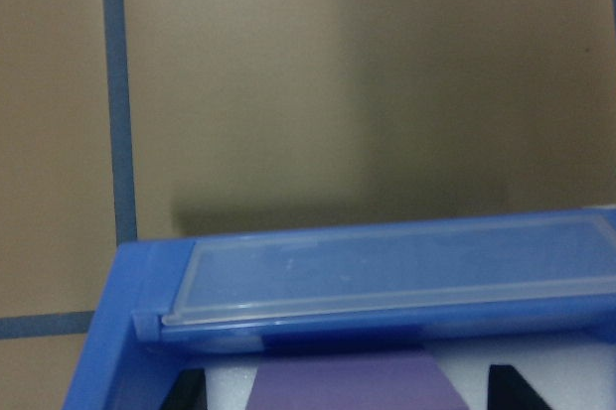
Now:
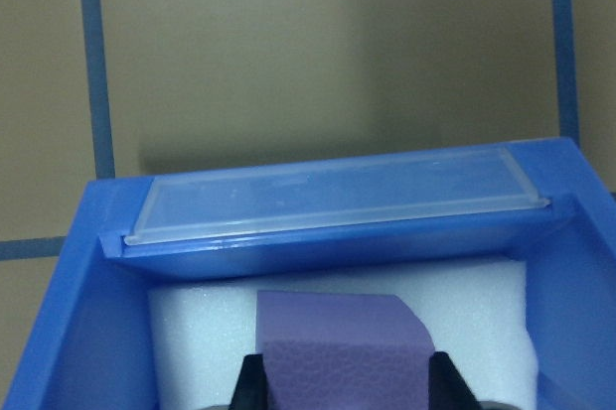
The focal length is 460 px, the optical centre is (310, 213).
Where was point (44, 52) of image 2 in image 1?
[60, 100]
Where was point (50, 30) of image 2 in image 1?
[67, 77]
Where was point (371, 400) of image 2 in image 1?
out of view
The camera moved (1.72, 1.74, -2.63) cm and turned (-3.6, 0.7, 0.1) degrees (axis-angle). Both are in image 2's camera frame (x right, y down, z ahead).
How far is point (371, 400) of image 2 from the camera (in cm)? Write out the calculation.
Same point in image 1: out of view, so can't triangulate
Estimated depth ≈ 14.7 cm
